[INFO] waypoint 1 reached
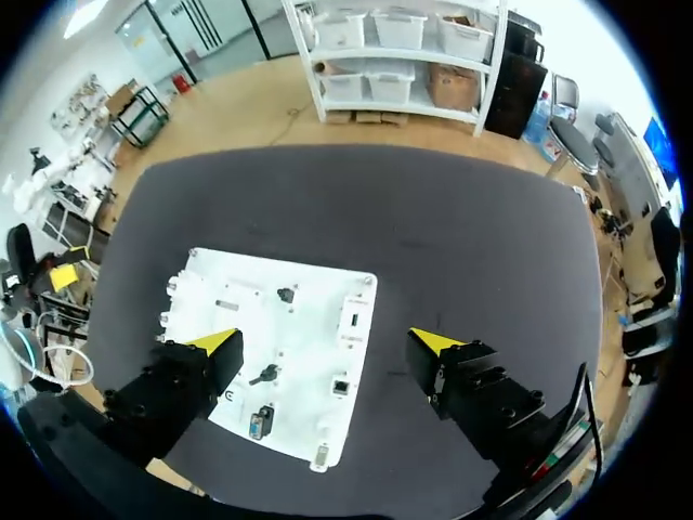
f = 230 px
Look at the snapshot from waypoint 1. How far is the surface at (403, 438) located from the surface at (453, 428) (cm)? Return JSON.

{"result_cm": 6.4}

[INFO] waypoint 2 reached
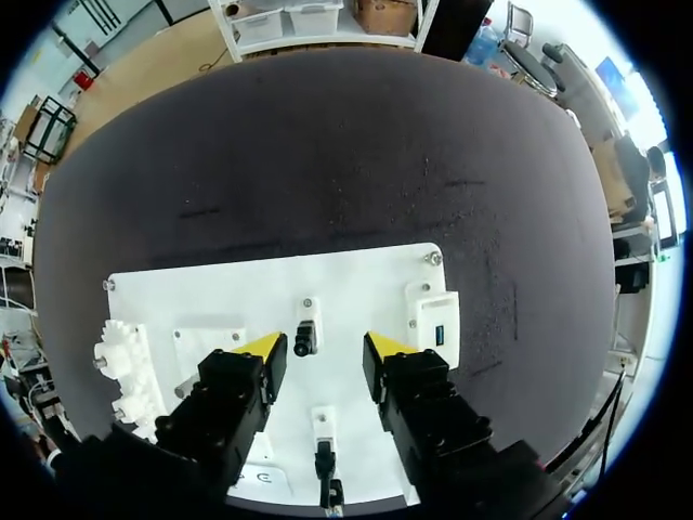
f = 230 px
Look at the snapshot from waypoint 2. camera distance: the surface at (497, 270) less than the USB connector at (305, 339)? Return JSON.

{"result": false}

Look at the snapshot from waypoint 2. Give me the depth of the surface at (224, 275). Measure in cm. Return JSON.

{"result_cm": 14.2}

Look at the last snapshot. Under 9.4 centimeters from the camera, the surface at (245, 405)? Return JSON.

{"result": true}

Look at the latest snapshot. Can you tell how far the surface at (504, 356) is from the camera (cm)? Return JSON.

{"result_cm": 14.6}

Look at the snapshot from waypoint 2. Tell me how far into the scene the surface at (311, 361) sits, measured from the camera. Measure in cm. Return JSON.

{"result_cm": 13.8}

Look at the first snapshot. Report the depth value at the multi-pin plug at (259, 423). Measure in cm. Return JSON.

{"result_cm": 18.3}

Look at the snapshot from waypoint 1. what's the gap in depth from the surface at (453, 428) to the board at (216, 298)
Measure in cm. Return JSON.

{"result_cm": 10.2}

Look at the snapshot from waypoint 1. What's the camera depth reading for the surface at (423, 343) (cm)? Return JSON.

{"result_cm": 9.3}

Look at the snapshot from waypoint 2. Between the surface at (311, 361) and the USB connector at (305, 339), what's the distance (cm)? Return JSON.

{"result_cm": 4.9}

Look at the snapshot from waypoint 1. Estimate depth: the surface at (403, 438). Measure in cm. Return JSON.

{"result_cm": 19.8}

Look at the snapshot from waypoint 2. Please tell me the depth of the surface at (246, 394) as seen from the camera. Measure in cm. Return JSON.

{"result_cm": 6.4}

